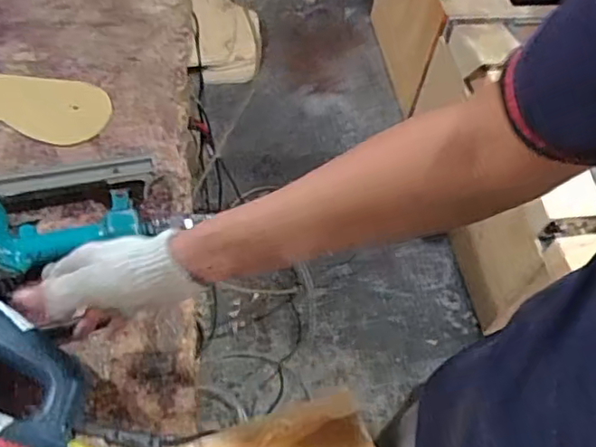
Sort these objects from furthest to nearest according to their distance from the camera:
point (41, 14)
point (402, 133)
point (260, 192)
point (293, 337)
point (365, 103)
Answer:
point (365, 103)
point (260, 192)
point (293, 337)
point (41, 14)
point (402, 133)

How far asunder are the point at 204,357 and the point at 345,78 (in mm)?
999

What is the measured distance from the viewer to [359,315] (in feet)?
4.801

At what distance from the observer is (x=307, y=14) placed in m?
2.034

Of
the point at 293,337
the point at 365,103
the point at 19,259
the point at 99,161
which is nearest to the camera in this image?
the point at 19,259

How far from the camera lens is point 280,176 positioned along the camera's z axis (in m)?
1.654

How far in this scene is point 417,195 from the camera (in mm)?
438

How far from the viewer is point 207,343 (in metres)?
1.380

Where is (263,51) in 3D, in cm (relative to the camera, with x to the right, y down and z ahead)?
(-11.0, -55.0, 191.2)

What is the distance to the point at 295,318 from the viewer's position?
1.425m

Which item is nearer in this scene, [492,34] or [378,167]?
[378,167]

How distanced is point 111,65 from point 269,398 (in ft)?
2.645

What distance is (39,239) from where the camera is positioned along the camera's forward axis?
0.641 m

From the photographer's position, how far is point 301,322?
56.12 inches

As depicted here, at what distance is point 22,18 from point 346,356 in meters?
0.961

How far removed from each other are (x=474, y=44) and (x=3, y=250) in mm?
1165

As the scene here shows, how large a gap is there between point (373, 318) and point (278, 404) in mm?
320

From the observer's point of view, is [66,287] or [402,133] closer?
[402,133]

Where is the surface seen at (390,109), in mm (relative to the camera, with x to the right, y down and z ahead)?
(282, -350, 1836)

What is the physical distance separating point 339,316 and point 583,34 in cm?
118.6

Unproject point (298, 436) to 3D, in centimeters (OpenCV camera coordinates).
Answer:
(0.0, 20.0, 56.2)

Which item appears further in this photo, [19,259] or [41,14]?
[41,14]

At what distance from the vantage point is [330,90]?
187.3 centimetres
